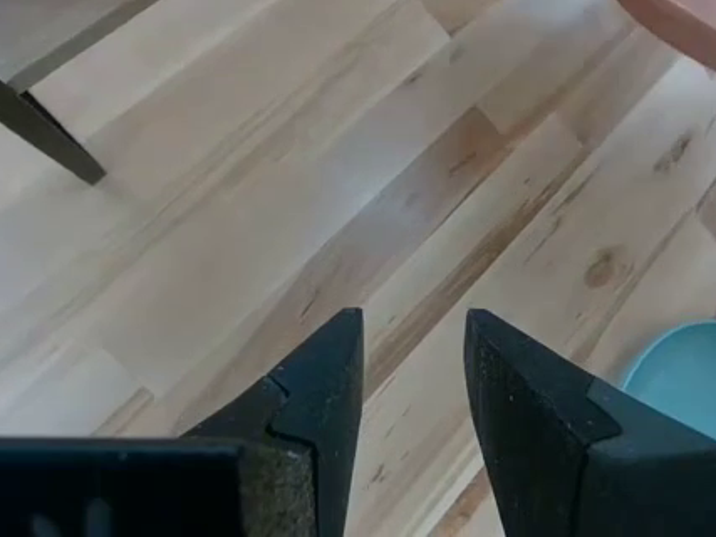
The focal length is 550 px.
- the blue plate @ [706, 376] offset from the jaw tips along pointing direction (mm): 259
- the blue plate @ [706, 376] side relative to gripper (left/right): right
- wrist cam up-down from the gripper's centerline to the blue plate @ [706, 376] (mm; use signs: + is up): -186
